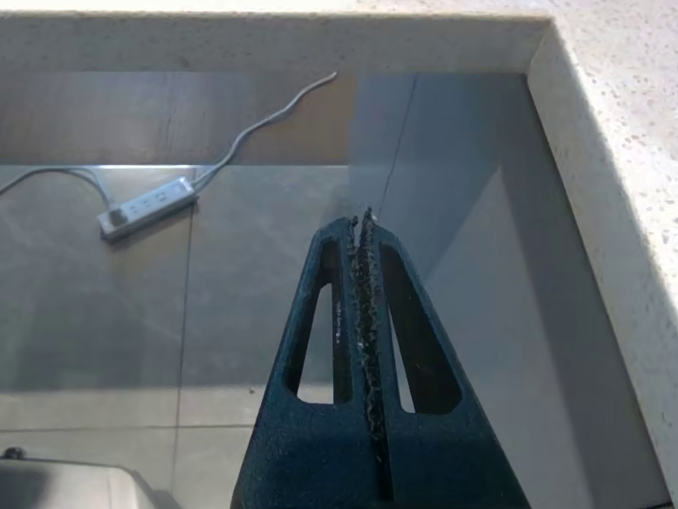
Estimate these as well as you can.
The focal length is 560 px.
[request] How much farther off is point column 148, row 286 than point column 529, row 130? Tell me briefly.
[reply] 73.0 centimetres more distance.
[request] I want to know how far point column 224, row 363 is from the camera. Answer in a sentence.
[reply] That's 104.5 centimetres.
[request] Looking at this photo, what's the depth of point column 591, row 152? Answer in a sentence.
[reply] Point column 591, row 152 sits about 27.1 centimetres away.
